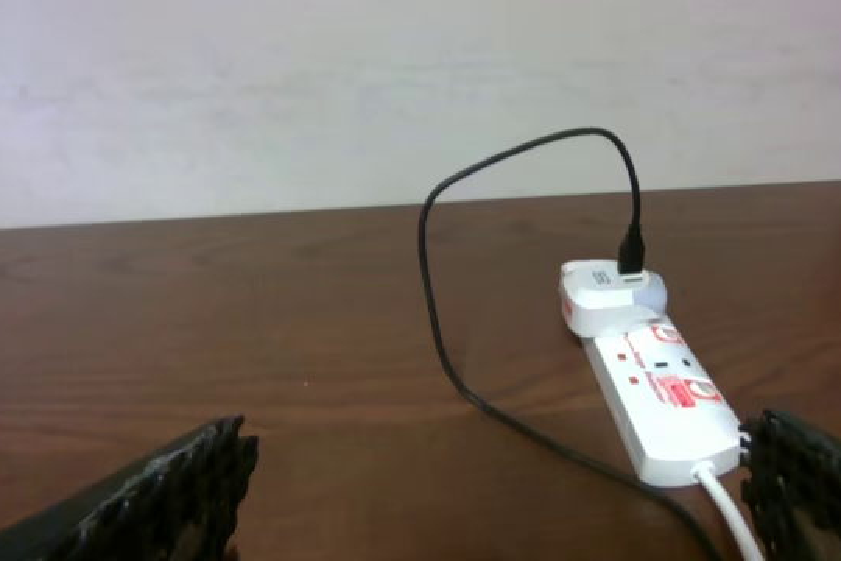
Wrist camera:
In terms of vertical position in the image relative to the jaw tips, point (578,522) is further down.
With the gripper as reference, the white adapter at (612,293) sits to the right.
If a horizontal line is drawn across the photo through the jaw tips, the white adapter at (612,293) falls above it.
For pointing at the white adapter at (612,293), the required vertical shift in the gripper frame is down.
